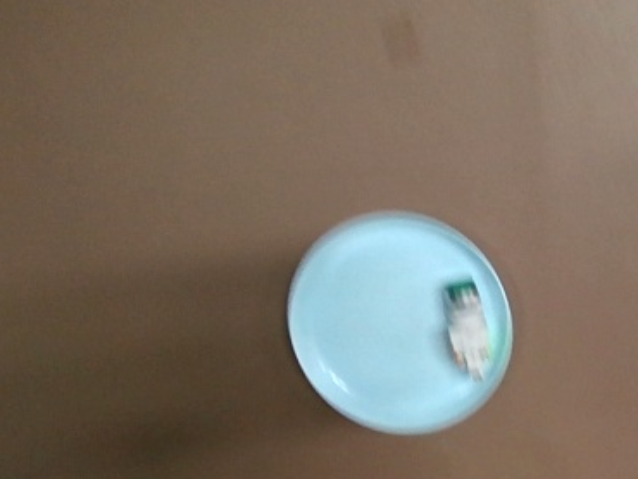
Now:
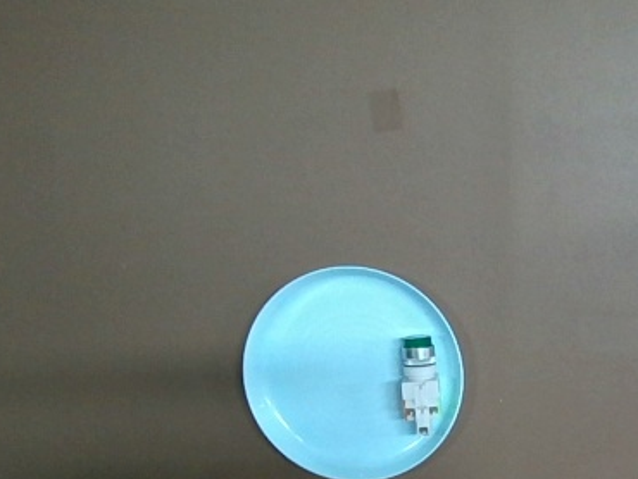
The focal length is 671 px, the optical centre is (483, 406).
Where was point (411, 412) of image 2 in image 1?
[461, 355]
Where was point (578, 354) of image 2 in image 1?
[626, 279]
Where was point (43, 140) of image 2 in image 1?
[58, 120]
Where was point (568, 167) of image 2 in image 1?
[600, 81]
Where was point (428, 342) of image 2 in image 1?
[471, 285]
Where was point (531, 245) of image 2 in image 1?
[568, 170]
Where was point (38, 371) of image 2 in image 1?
[96, 352]
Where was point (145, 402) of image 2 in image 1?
[202, 371]
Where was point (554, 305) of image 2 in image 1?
[597, 232]
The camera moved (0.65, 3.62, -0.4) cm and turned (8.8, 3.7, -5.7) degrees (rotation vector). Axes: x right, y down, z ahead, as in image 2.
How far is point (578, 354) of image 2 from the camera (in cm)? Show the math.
Match in image 1: (626, 279)
Lens distortion: small
Corrected for the turn = (626, 279) rotated by (-8.8, -3.7, 5.7) degrees = (586, 396)
Shift in y = 396 - 354 = 42 px
Pixels from centre = 396 - 406 = -10 px
Depth = (focal length * move down - pixels from centre * move ahead) / shift = (671 * 3.62 - (-10) * (-0.4)) / 42 = (2429.02 - 4) / 42 = 2425.02 / 42 = 57.7 cm
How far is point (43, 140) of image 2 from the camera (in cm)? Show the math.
Match in image 1: (58, 120)
Lens distortion: small
Corrected for the turn = (58, 120) rotated by (-8.8, -3.7, 5.7) degrees = (47, 185)
Shift in y = 185 - 140 = 45 px
Pixels from centre = 185 - 406 = -221 px
Depth = (focal length * move down - pixels from centre * move ahead) / shift = (671 * 3.62 - (-221) * (-0.4)) / 45 = (2429.02 - 88.4) / 45 = 2340.62 / 45 = 52.0 cm
